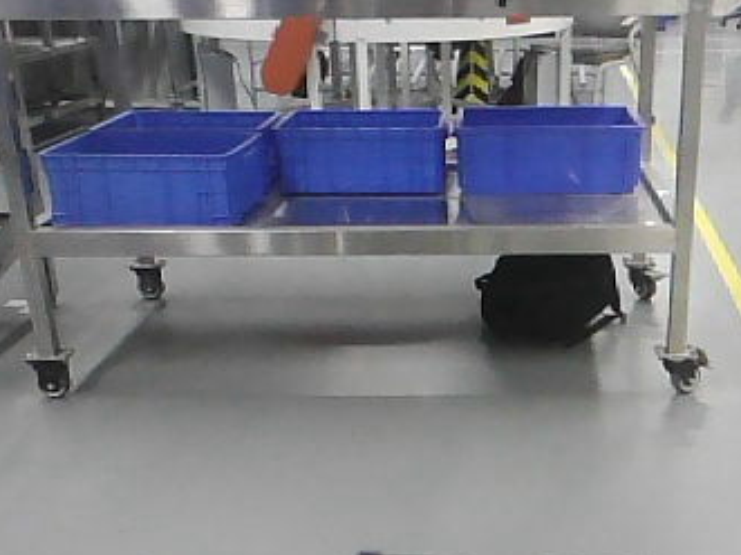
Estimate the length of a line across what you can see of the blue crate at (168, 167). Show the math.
Real span ≈ 50.9 cm
Edge pixels: (48, 167), (274, 167)
Span in pixels = 274 − 48 = 226 px
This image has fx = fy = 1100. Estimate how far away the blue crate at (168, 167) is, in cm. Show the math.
Depth = focal length × real span ÷ span in pixels = 1100 × 50.9 ÷ 226 = 247.7 cm
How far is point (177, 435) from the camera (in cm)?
229.4
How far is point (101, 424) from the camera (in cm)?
234.3
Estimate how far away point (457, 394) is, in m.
2.469
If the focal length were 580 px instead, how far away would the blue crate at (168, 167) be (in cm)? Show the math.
Depth = focal length × real span ÷ span in pixels = 580 × 50.9 ÷ 226 = 130.6 cm
